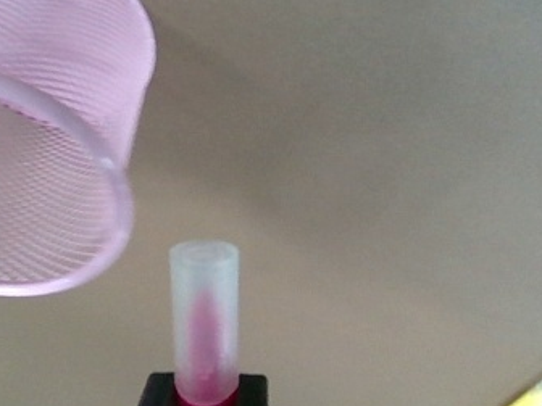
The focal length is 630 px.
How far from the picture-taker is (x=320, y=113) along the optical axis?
0.932ft

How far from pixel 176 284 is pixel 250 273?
21.8 centimetres

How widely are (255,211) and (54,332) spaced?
0.17m

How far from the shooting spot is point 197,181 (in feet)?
1.02

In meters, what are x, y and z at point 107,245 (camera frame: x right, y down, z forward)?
(-0.053, 0.014, 0.201)

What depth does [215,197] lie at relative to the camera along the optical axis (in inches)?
12.52

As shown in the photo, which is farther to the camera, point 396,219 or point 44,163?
point 396,219

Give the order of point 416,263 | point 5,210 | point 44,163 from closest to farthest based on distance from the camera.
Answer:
point 5,210 → point 44,163 → point 416,263

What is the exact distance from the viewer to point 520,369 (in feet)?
1.45

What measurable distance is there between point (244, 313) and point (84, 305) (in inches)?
3.85

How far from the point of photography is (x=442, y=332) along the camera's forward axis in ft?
1.33

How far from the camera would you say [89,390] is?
446 millimetres

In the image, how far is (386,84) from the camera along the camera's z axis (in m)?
0.28

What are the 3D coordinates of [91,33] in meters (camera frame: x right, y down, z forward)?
(-0.061, -0.057, 0.207)

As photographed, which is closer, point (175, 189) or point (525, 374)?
point (175, 189)

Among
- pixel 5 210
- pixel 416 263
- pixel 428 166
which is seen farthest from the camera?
pixel 416 263

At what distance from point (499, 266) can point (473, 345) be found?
0.08 meters

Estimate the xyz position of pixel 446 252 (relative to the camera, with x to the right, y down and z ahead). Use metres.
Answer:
(0.097, 0.027, 0.352)

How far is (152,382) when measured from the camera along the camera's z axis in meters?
0.15

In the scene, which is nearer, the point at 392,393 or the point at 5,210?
the point at 5,210

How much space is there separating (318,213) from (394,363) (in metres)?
0.16

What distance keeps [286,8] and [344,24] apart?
25mm

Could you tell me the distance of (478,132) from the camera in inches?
11.63
